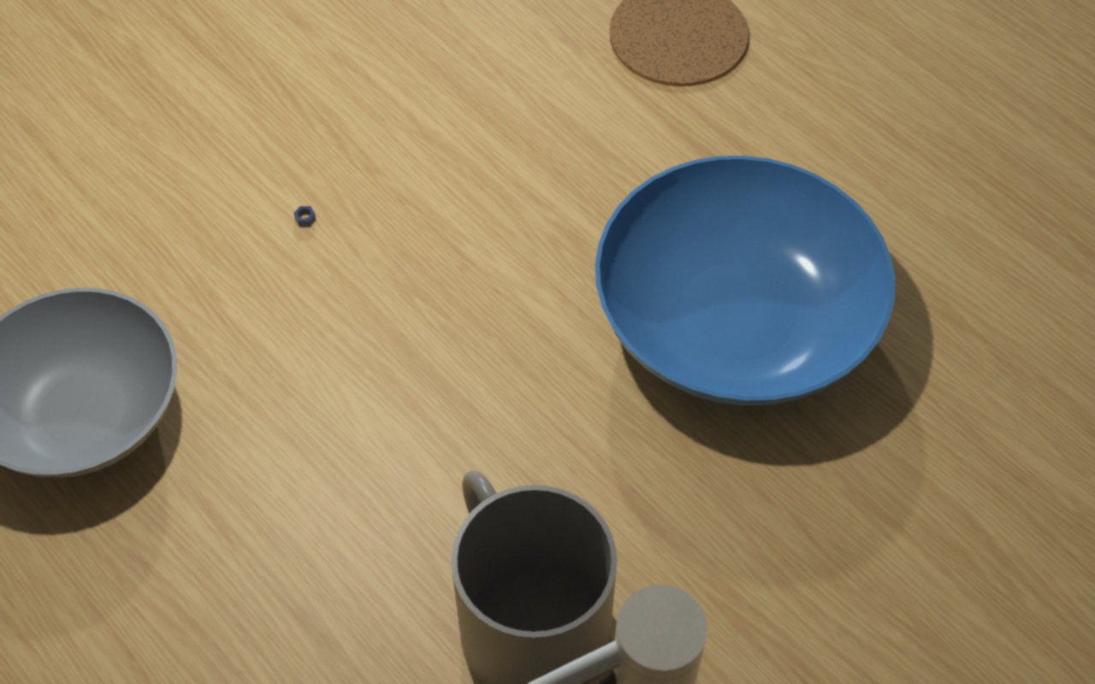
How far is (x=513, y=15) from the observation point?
115.7cm

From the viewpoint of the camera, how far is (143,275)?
1.03 meters

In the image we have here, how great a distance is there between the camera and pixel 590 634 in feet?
2.66

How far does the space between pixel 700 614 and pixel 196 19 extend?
2.659 feet

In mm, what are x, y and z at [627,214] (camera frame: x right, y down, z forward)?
(53, -84, 1005)

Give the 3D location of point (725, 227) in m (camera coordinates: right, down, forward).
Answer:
(0.121, -0.077, 1.035)

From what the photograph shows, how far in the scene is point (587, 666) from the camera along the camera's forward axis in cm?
49.2

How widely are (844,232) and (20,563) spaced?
1.833ft

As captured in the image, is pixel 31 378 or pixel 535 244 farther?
pixel 535 244

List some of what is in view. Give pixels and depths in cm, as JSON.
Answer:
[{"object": "coaster", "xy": [678, 39], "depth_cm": 113.8}, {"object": "nut", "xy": [304, 211], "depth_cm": 105.2}]

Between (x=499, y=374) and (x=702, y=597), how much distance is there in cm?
19.7

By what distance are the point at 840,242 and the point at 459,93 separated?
30.1 cm

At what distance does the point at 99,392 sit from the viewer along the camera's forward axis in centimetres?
97.3

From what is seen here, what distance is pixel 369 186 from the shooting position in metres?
1.07

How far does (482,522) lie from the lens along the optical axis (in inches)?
32.84

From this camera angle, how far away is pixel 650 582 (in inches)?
35.72

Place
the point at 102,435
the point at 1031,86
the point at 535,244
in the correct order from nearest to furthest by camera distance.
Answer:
1. the point at 102,435
2. the point at 535,244
3. the point at 1031,86

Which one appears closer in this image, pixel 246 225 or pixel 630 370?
pixel 630 370
